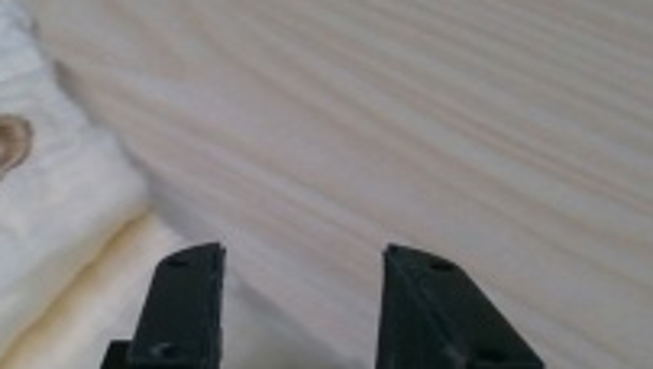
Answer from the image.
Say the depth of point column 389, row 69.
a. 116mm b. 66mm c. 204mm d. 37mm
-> c.
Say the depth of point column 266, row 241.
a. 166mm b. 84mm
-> a.
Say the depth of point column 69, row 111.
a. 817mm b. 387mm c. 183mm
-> c.
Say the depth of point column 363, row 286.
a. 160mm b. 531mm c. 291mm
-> a.
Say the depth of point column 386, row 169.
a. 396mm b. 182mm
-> b.
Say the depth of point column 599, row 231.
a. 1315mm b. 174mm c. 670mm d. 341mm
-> b.
